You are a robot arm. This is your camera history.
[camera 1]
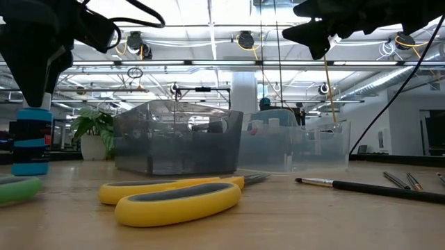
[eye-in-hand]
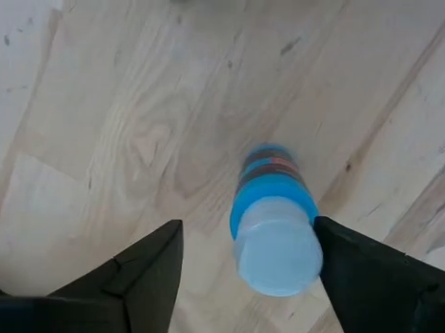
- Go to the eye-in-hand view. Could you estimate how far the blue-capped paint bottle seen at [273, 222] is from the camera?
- approximately 0.099 m
